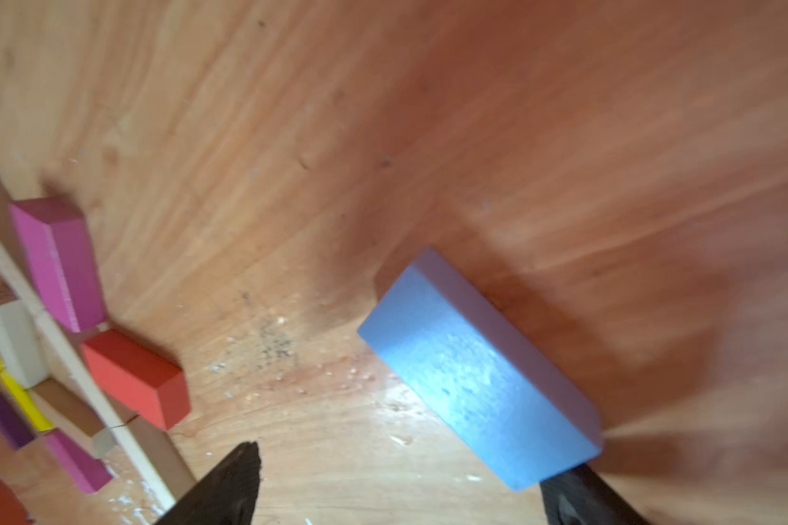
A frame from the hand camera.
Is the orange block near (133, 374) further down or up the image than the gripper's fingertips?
The orange block near (133, 374) is further up in the image.

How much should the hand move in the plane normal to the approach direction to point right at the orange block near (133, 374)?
Shift 13.9 cm left and 2.7 cm down.

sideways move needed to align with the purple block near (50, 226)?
Best guess: 16.3 cm left.

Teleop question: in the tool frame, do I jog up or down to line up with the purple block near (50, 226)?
Go up.

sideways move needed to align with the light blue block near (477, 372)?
Best guess: 1.8 cm right.

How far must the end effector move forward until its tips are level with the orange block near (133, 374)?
Estimated 6.2 cm.

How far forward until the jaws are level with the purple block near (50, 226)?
7.8 cm forward.

